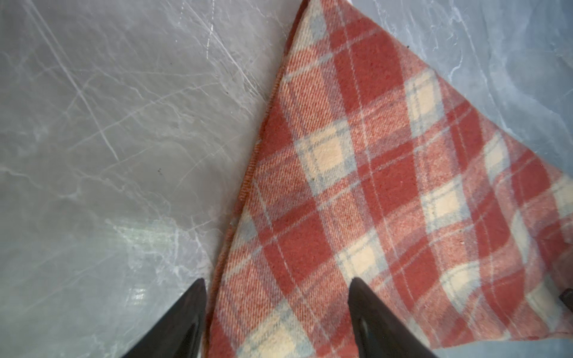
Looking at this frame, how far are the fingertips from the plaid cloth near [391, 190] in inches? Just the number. 5.3
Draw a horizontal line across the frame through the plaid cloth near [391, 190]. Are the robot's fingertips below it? yes
